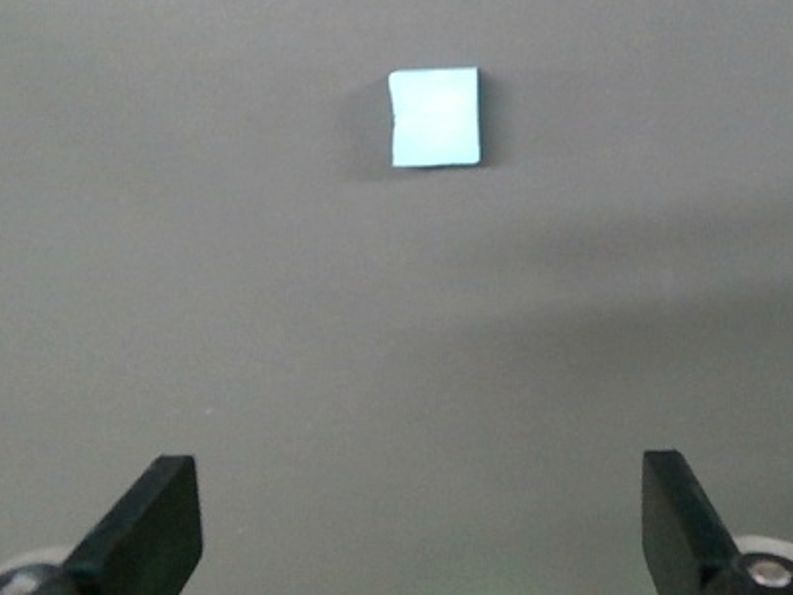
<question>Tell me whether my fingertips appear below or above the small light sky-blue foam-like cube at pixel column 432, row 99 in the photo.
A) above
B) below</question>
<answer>B)</answer>
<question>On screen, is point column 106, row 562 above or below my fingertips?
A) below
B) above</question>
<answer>A)</answer>
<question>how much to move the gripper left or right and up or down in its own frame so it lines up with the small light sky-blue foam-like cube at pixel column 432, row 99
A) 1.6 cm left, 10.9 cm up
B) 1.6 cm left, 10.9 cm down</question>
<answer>A)</answer>
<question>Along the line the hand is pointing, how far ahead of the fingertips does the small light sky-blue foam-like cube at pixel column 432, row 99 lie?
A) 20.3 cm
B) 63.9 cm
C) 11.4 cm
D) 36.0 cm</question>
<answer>D)</answer>
